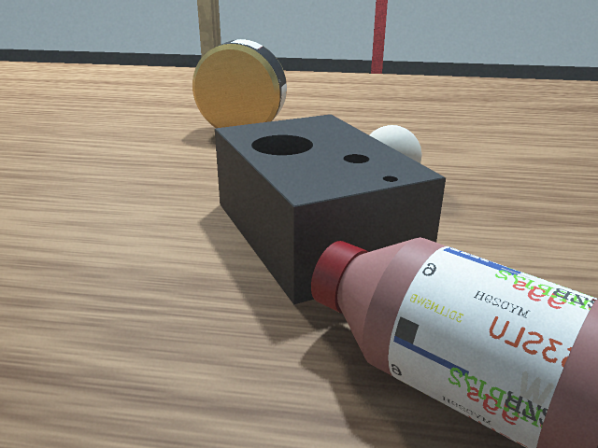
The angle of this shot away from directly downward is 62 deg.
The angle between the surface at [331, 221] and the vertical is 0 deg.
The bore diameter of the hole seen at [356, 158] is 0.015 m.
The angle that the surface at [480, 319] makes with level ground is 41 deg.
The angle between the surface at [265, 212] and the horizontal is 90 deg.
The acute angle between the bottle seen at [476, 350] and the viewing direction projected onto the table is 51 deg.
